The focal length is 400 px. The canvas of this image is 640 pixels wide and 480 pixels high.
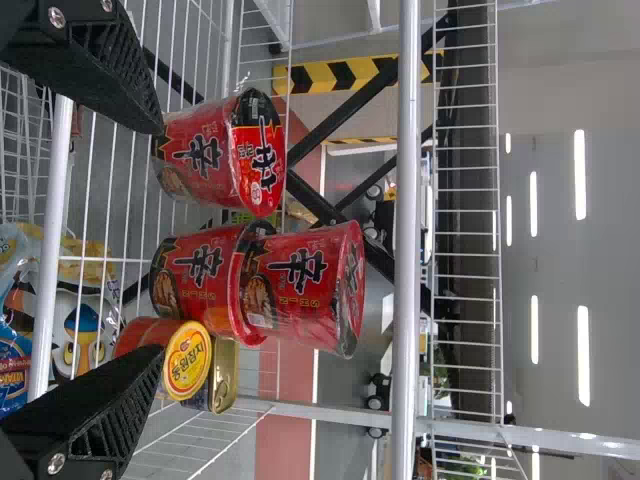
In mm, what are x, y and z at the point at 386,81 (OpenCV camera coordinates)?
(107, -271, 681)

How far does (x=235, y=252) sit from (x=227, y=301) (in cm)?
4.8

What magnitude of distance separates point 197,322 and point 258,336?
0.068 meters

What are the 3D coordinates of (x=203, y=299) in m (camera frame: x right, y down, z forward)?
(-0.120, 0.062, 0.391)

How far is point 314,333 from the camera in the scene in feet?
1.235

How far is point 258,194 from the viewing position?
444 millimetres

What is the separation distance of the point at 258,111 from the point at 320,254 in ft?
0.616

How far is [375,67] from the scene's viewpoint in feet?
5.218

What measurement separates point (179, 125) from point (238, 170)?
0.084m

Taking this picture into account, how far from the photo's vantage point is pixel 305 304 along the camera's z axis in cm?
36.7

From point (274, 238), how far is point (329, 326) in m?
0.112

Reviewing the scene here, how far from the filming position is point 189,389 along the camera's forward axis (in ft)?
1.268

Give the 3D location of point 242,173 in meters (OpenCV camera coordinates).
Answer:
(-0.086, -0.068, 0.413)

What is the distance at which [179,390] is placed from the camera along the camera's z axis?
14.71 inches

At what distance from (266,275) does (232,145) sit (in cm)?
13.6

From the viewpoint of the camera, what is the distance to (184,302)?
40.0cm

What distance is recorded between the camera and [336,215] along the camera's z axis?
0.714 m

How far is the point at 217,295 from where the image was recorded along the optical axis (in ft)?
1.262
